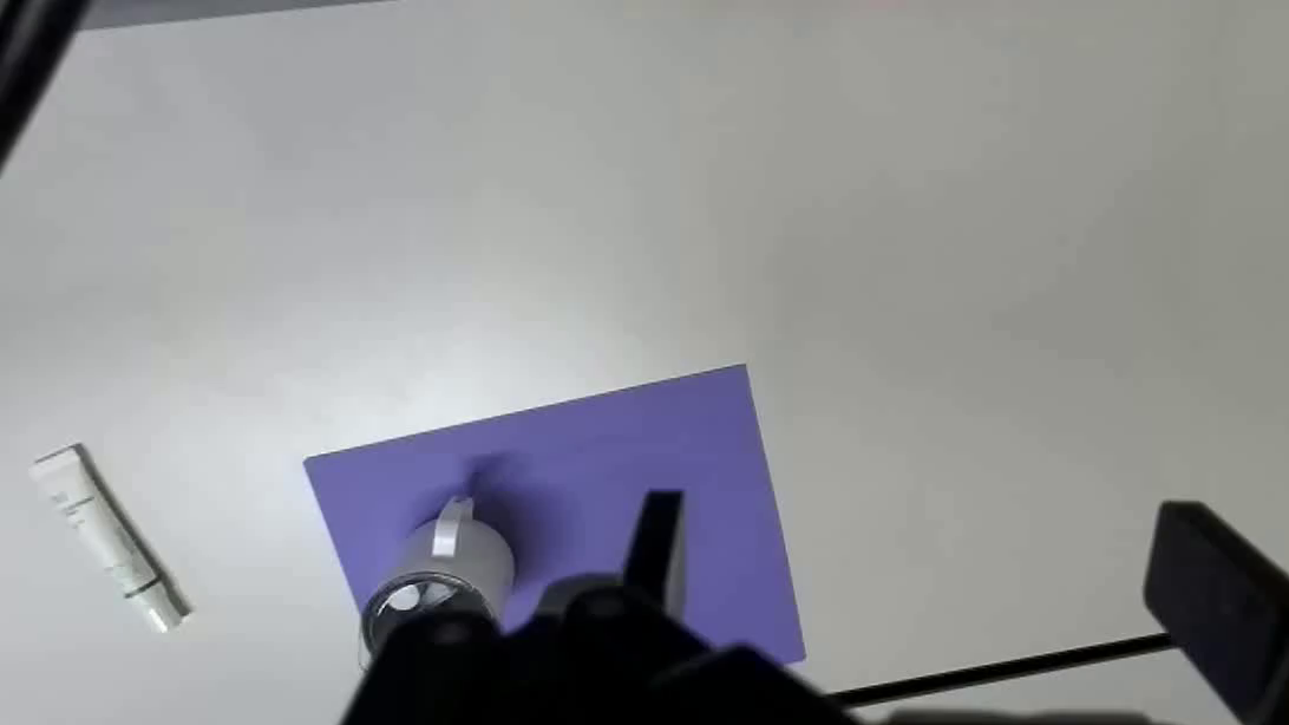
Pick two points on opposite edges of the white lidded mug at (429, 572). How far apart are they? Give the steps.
Physical size: about 9.8 cm
Endpoints: (378, 587), (511, 550)
Apparent size = sqrt((511 - 378)^2 + (587 - 550)^2) = 138 px
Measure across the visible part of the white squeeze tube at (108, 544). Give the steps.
Physical size: about 14.2 cm
Endpoints: (50, 455), (165, 631)
Apparent size = sqrt((165 - 50)^2 + (631 - 455)^2) = 210 px
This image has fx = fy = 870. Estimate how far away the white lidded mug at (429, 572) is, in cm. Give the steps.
Depth = focal length * physical size / apparent size = 870 * 9.8 / 138 = 61.8 cm
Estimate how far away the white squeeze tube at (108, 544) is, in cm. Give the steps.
Depth = focal length * physical size / apparent size = 870 * 14.2 / 210 = 58.8 cm
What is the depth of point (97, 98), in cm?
53.1
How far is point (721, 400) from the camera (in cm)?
64.5
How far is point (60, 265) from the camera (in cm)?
55.6
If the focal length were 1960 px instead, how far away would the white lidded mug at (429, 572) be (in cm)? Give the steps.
Depth = focal length * physical size / apparent size = 1960 * 9.8 / 138 = 139.2 cm
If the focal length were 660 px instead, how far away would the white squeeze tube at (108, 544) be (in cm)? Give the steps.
Depth = focal length * physical size / apparent size = 660 * 14.2 / 210 = 44.6 cm
